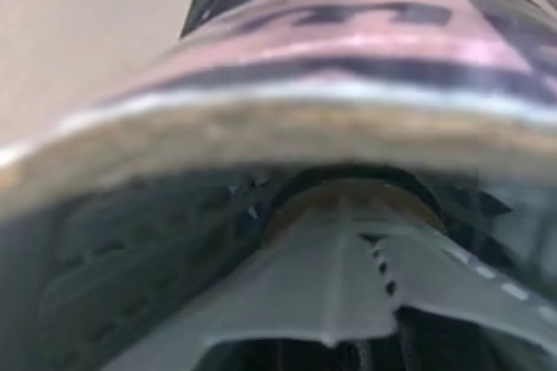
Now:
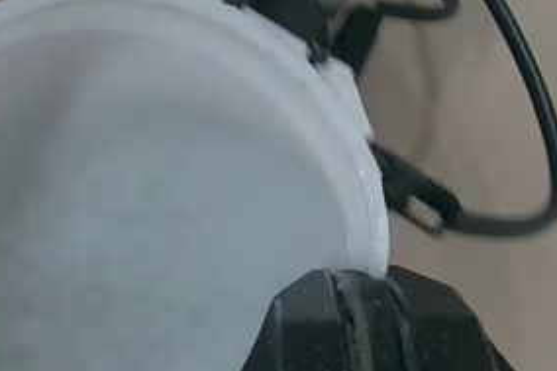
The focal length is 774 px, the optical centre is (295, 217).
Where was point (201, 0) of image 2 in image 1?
moved
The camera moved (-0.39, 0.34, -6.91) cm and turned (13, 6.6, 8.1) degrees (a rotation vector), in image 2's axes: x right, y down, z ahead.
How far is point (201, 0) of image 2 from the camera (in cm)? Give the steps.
Match in image 1: it moved, so can't triangulate
Depth by eye ≈ 10.7 cm
